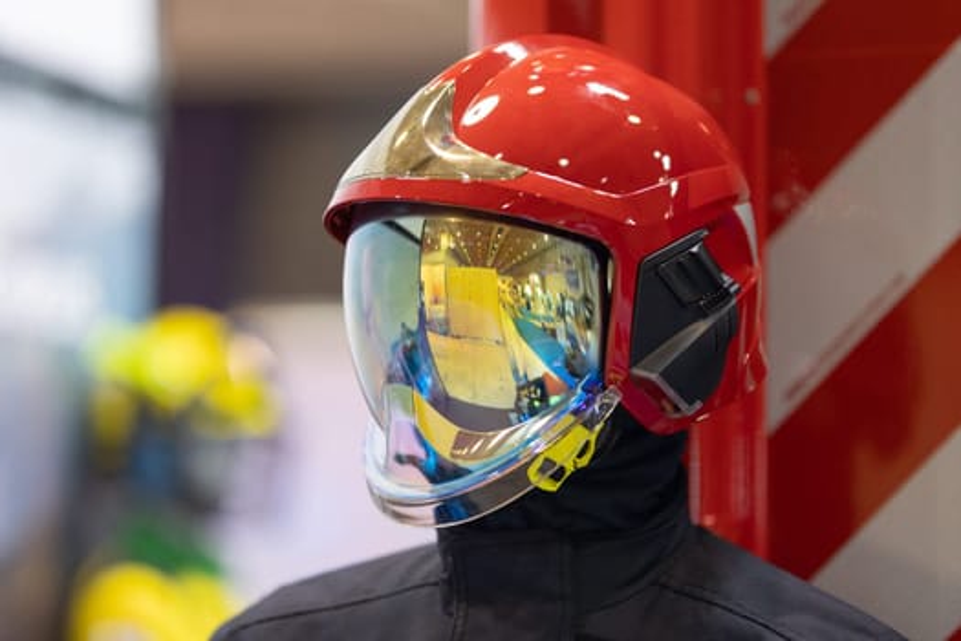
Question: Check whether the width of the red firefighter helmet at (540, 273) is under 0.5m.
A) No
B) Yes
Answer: B) Yes

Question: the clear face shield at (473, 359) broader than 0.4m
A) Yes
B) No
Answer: B) No

